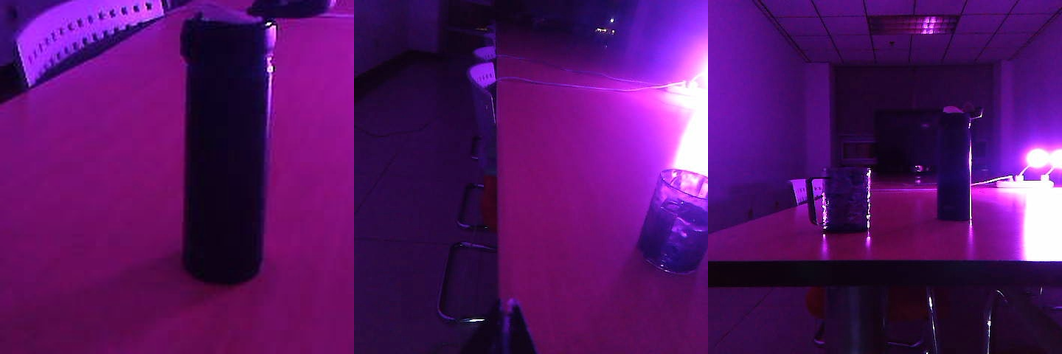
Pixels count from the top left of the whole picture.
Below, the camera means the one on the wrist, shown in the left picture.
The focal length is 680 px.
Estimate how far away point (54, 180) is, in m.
0.70
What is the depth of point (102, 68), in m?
1.07
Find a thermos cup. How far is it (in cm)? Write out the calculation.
Location: (225, 150)
Opposite edges: (228, 12), (228, 284)
Apparent span = 284 - 12 = 272 px
Real span ≈ 21.0 cm
Depth = focal length × real span / apparent span = 680 × 21.0 / 272 = 52.5 cm
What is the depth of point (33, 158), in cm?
75.0
